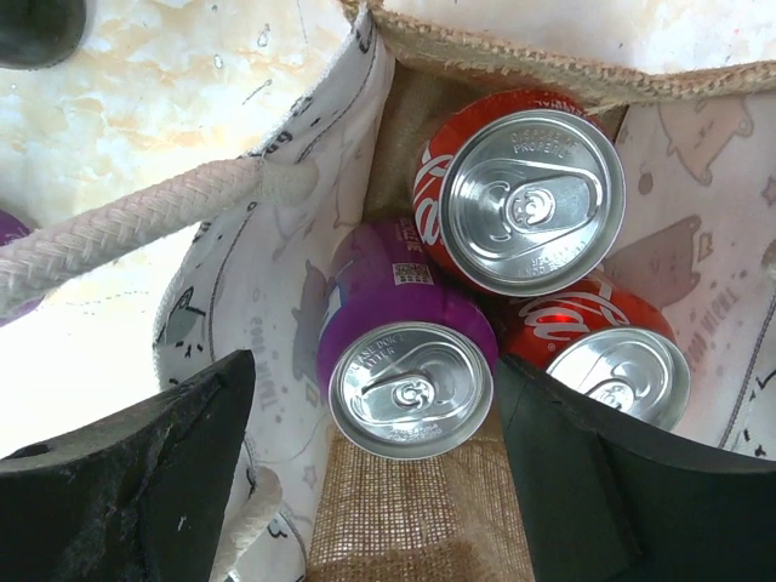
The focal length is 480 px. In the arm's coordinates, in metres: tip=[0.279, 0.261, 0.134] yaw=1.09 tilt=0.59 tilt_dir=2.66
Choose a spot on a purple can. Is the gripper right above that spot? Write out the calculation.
Purple can: pixel (408, 351)
Going straight down, the gripper lands at: (376, 356)
Error right in the picture ≈ 0.010 m
Error up in the picture ≈ 0.002 m
Picture right, in the arm's axes = (cos(yaw), sin(yaw)) = (cos(1.09), sin(1.09)) = (0.462, 0.887)
Picture up, in the arm's axes = (-sin(yaw), cos(yaw)) = (-0.887, 0.462)
Move = error right × picture right + error up × picture up = 0.010 × (0.462, 0.887) + 0.002 × (-0.887, 0.462) = (0.003, 0.010) m
Goal = tip + move = (0.279, 0.261) + (0.003, 0.010) = (0.282, 0.271) m
Length of the move = √(0.003² + 0.010²) = 0.010 m
Lined up (within 0.02 m)? 0.010 < 0.02, so yes
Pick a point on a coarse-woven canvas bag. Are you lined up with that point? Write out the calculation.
Coarse-woven canvas bag: pixel (359, 515)
Going straight down, the gripper lands at: (376, 356)
Error right in the picture ≈ -0.007 m
Error up in the picture ≈ -0.079 m
Picture right, in the arm's axes = (cos(yaw), sin(yaw)) = (cos(1.09), sin(1.09)) = (0.462, 0.887)
Picture up, in the arm's axes = (-sin(yaw), cos(yaw)) = (-0.887, 0.462)
Move = error right × picture right + error up × picture up = -0.007 × (0.462, 0.887) + (-0.079) × (-0.887, 0.462) = (0.067, -0.043) m
Goal = tip + move = (0.279, 0.261) + (0.067, -0.043) = (0.346, 0.218) m
Length of the move = √(0.067² + (-0.043)²) = 0.080 m
Lined up (within 0.02 m)? 0.080 ≥ 0.02, so no
